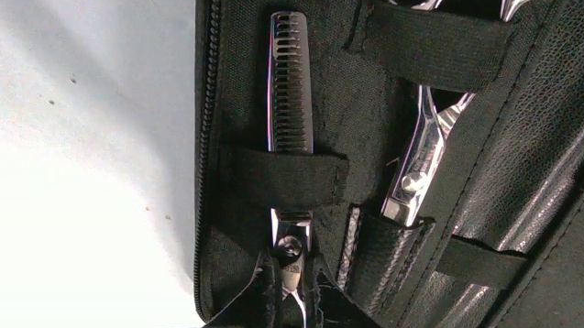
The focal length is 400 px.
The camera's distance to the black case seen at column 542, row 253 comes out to 13.9 cm.
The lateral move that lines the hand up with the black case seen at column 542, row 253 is 8.6 cm to the right.
